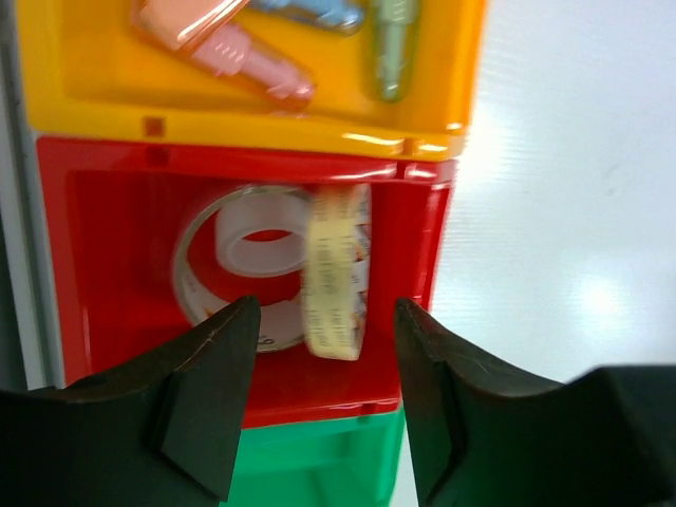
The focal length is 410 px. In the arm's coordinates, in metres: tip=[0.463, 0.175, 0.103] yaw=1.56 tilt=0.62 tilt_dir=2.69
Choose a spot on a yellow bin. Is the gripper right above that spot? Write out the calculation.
Yellow bin: at (254, 123)
Where the gripper would land: (314, 288)
Gap right in the picture ~ -0.020 m
Gap up in the picture ~ 0.063 m
Picture right, in the arm's axes = (cos(yaw), sin(yaw)) = (cos(1.56), sin(1.56)) = (0.011, 1.000)
Picture up, in the arm's axes = (-sin(yaw), cos(yaw)) = (-1.000, 0.011)
Move = gap right * picture right + gap up * picture up = -0.020 * (0.011, 1.000) + 0.063 * (-1.000, 0.011) = (-0.063, -0.019) m
Target = tip + move = (0.463, 0.175) + (-0.063, -0.019) = (0.400, 0.156) m
Length of the move = sqrt((-0.063)**2 + (-0.019)**2) = 0.066 m
Lined up (within 0.02 m)? 0.066 >= 0.02, so no
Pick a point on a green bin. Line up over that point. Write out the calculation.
Green bin: at (318, 465)
Where the gripper would land: (314, 288)
Gap right in the picture ~ 0.017 m
Gap up in the picture ~ -0.176 m
Picture right, in the arm's axes = (cos(yaw), sin(yaw)) = (cos(1.56), sin(1.56)) = (0.011, 1.000)
Picture up, in the arm's axes = (-sin(yaw), cos(yaw)) = (-1.000, 0.011)
Move = gap right * picture right + gap up * picture up = 0.017 * (0.011, 1.000) + (-0.176) * (-1.000, 0.011) = (0.176, 0.015) m
Target = tip + move = (0.463, 0.175) + (0.176, 0.015) = (0.639, 0.190) m
Length of the move = sqrt(0.176**2 + 0.015**2) = 0.177 m
Lined up already (within 0.02 m)? 0.177 >= 0.02, so no
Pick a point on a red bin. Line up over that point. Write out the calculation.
Red bin: at (116, 211)
Where the gripper would land: (314, 288)
Gap right in the picture ~ -0.077 m
Gap up in the picture ~ 0.025 m
Picture right, in the arm's axes = (cos(yaw), sin(yaw)) = (cos(1.56), sin(1.56)) = (0.011, 1.000)
Picture up, in the arm's axes = (-sin(yaw), cos(yaw)) = (-1.000, 0.011)
Move = gap right * picture right + gap up * picture up = -0.077 * (0.011, 1.000) + 0.025 * (-1.000, 0.011) = (-0.026, -0.077) m
Target = tip + move = (0.463, 0.175) + (-0.026, -0.077) = (0.437, 0.098) m
Length of the move = sqrt((-0.026)**2 + (-0.077)**2) = 0.081 m
Lined up already (within 0.02 m)? 0.081 >= 0.02, so no
